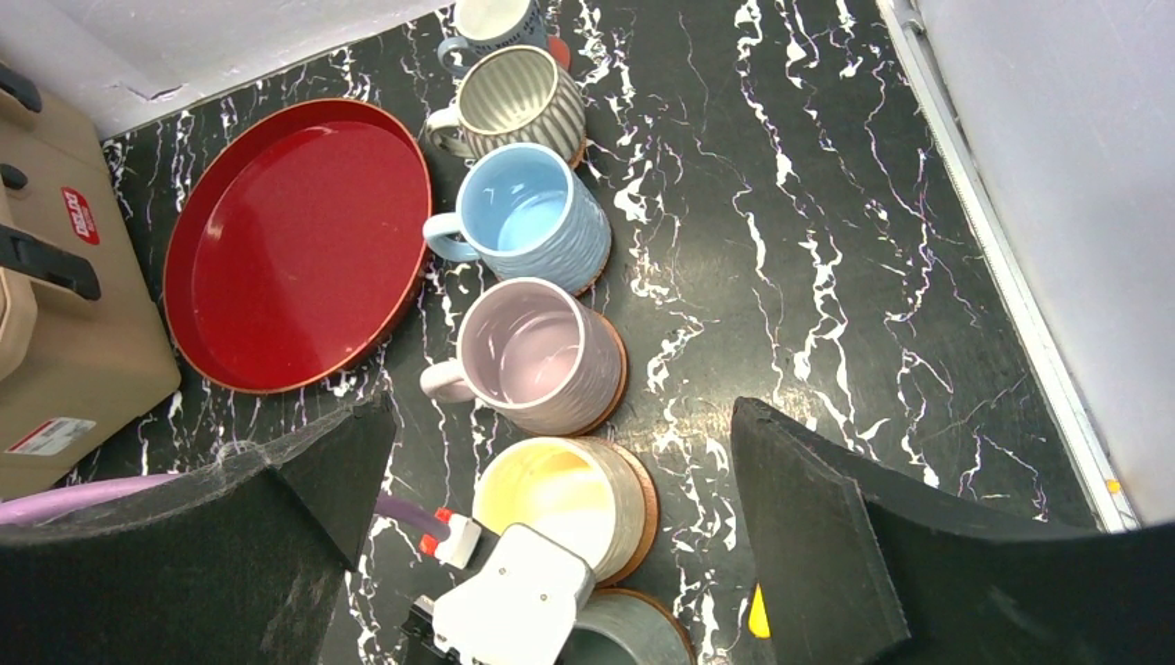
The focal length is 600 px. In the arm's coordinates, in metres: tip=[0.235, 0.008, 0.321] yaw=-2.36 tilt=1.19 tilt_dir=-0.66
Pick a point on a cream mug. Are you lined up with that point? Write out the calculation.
Cream mug: pixel (520, 100)
Spot straight below the gripper: (699, 484)
Gap right in the picture: about -0.121 m
Gap up in the picture: about 0.307 m
Picture right, in the arm's axes = (cos(yaw), sin(yaw)) = (cos(-2.36), sin(-2.36)) = (-0.710, -0.704)
Picture up, in the arm's axes = (-sin(yaw), cos(yaw)) = (0.704, -0.710)
Move = gap right * picture right + gap up * picture up = -0.121 * (-0.710, -0.704) + 0.307 * (0.704, -0.710) = (0.302, -0.133) m
Target = tip + move = (0.235, 0.008) + (0.302, -0.133) = (0.537, -0.125) m
Distance to move = sqrt(0.302^2 + (-0.133)^2) = 0.330 m
Lined up (within 0.02 m)? 0.330 >= 0.02, so no
